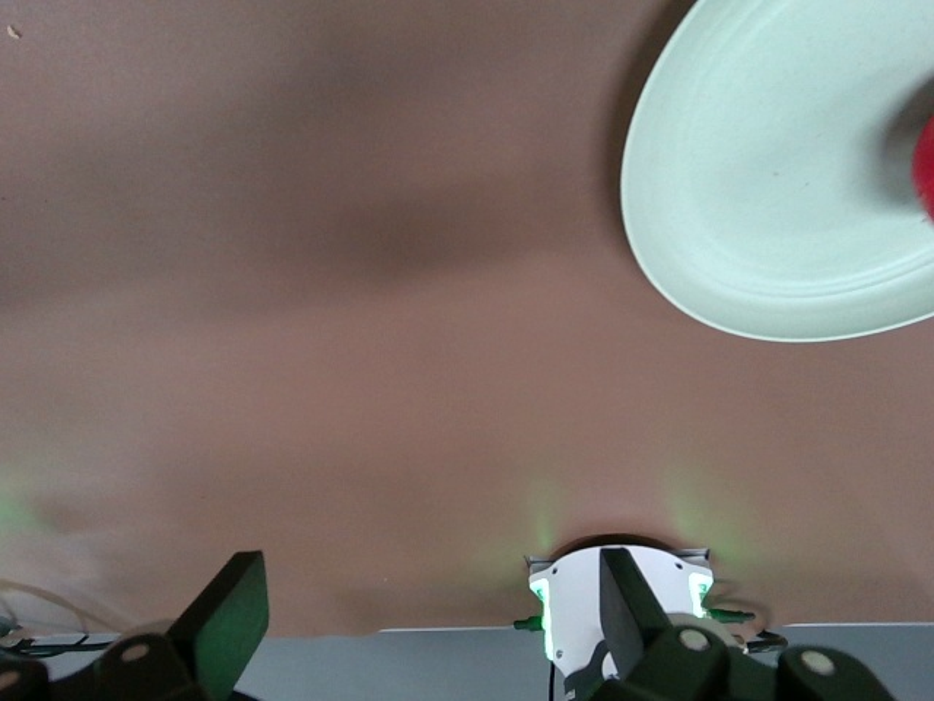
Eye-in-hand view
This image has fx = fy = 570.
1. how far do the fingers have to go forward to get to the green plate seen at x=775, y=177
About 12.8 centimeters along the axis.
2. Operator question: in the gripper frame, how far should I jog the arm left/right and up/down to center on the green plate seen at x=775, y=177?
You'd move 16.3 centimeters right and 13.2 centimeters up.
